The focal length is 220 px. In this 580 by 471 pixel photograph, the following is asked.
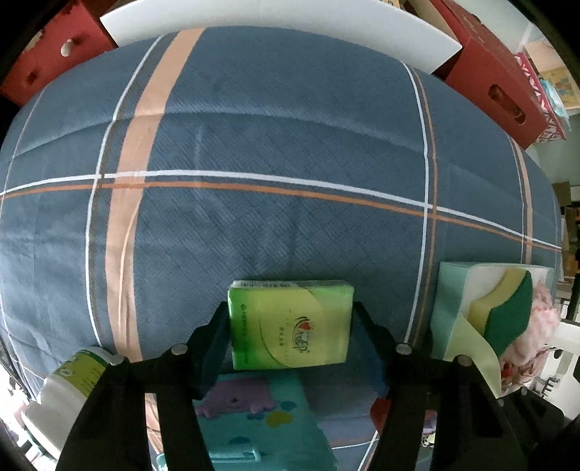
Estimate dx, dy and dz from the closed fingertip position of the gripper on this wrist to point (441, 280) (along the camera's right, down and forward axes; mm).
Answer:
(112, -12, 4)

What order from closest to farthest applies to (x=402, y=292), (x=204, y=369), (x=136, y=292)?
(x=204, y=369) < (x=136, y=292) < (x=402, y=292)

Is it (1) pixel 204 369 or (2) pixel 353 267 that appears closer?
(1) pixel 204 369

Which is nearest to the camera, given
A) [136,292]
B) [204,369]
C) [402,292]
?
[204,369]

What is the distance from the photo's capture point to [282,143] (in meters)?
0.120

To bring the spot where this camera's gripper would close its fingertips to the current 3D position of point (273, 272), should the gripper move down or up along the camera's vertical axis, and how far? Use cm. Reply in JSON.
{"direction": "up", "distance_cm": 2.2}

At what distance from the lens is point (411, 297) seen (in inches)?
5.30

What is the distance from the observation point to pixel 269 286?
107mm

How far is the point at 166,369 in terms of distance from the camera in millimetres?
62

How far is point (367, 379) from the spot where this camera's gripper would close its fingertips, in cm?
8.3

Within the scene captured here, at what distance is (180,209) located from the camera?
114mm

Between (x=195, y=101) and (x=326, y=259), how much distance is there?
13.1 centimetres

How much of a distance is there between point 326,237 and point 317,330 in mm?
52

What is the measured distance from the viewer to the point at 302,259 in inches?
4.89

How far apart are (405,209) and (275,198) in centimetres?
8.5

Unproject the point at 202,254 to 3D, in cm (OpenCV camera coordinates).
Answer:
(-4.8, 0.3, 11.7)

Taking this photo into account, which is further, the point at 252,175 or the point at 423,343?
the point at 423,343

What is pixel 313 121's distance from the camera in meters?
0.122

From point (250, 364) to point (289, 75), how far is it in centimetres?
18.0

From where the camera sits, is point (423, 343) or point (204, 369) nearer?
point (204, 369)

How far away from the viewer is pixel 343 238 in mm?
127

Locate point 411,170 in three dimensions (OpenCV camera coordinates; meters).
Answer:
(0.086, -0.055, 0.131)

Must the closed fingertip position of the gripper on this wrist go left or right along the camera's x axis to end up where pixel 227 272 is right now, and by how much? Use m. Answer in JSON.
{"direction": "left", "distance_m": 0.034}

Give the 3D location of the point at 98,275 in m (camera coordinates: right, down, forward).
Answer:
(-0.127, 0.018, 0.108)

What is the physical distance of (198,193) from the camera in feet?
0.378

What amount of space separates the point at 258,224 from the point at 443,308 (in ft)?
0.462

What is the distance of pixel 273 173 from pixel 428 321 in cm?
15.2
